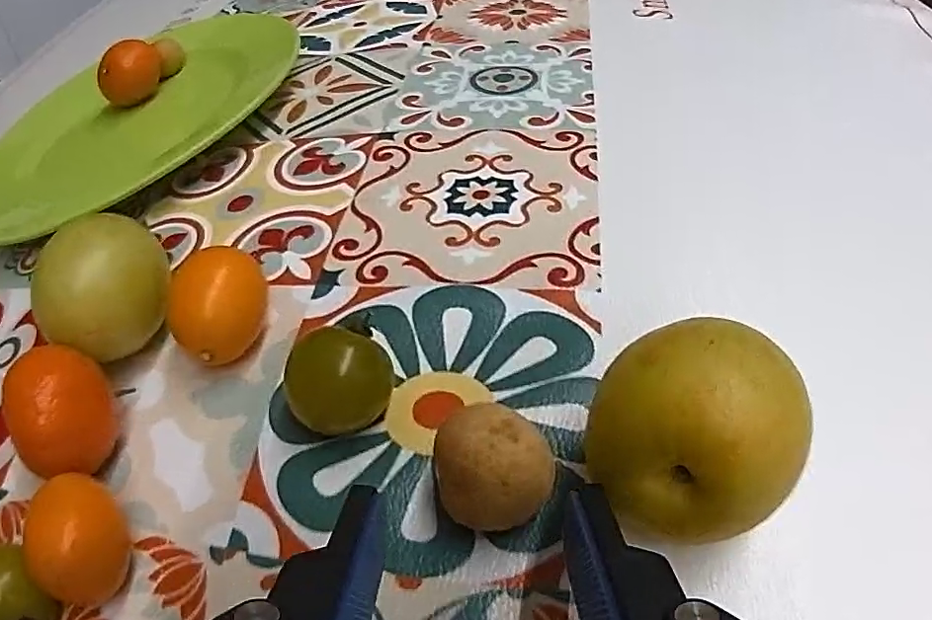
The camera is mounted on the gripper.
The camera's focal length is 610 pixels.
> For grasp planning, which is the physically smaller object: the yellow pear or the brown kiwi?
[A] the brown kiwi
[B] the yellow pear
[A] the brown kiwi
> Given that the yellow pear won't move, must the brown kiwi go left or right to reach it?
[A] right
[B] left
[A] right
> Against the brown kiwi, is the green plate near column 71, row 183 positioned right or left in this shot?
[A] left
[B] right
[A] left
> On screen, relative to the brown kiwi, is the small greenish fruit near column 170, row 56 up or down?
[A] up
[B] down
[A] up
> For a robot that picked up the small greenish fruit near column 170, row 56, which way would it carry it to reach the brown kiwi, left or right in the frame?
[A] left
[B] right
[B] right
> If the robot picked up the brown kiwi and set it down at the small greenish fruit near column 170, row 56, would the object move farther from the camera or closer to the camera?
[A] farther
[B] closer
[A] farther
